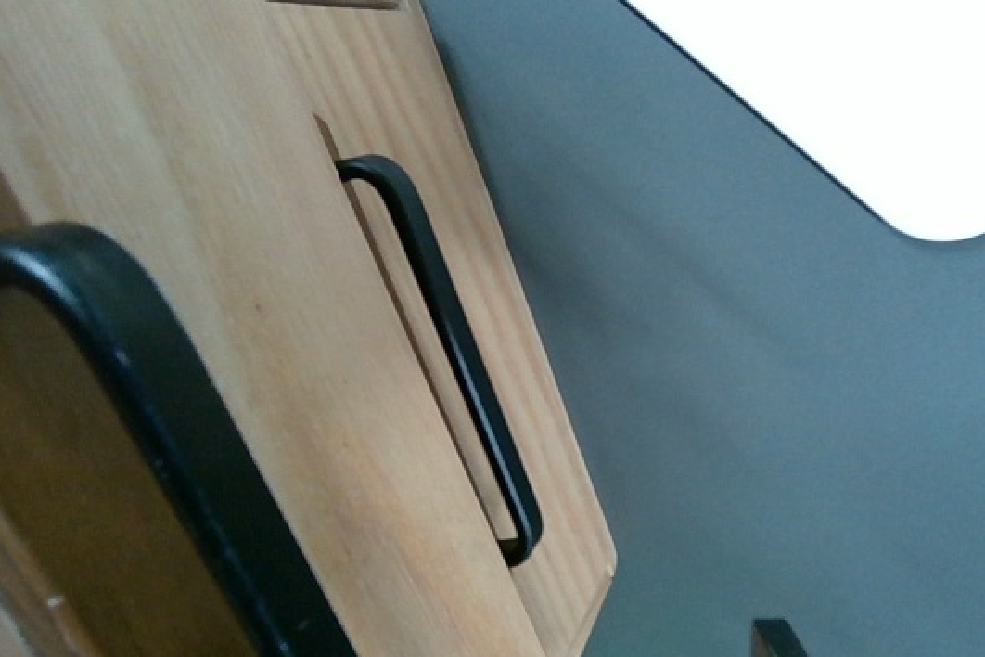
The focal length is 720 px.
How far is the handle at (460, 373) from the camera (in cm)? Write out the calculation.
Real span ≈ 15.8 cm
Edges: (366, 156), (535, 546)
Span in pixels = √((535 - 366)² + (546 - 156)²) = 425 px
Depth = focal length × real span / span in pixels = 720 × 15.8 / 425 = 26.8 cm
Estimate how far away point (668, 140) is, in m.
0.331
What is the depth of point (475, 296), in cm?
33.9
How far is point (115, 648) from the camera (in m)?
0.133
